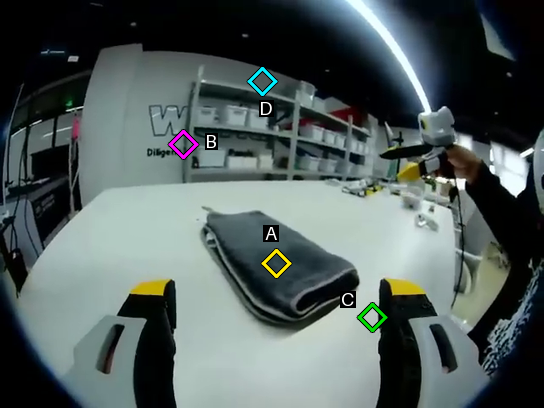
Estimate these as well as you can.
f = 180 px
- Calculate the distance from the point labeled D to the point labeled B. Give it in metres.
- Around 1.84 m
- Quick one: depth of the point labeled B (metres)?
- Around 2.41 m
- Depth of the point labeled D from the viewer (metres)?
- Around 2.81 m
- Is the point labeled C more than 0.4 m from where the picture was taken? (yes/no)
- No
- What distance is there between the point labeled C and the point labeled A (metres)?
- Around 0.18 m
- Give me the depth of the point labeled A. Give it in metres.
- Around 0.28 m
